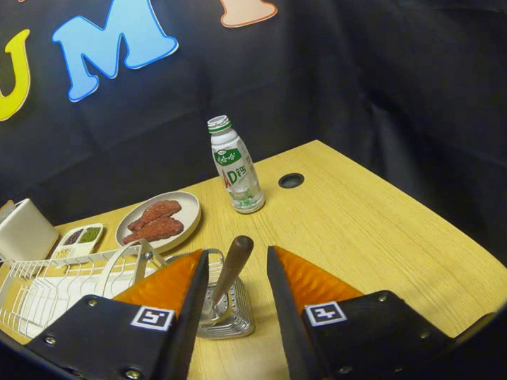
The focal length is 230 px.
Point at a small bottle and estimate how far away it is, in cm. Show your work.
Pixel: (233, 162)
Endpoints: (218, 170), (251, 158)
Size in the image = sqrt((251 - 218)^2 + (170 - 158)^2) = 35 px
Real size: about 5.6 cm
Distance = focal length * real size / size in the image = 230 * 5.6 / 35 = 36.8 cm
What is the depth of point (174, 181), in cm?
61.6
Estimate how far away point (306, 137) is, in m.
0.630
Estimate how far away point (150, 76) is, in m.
0.519
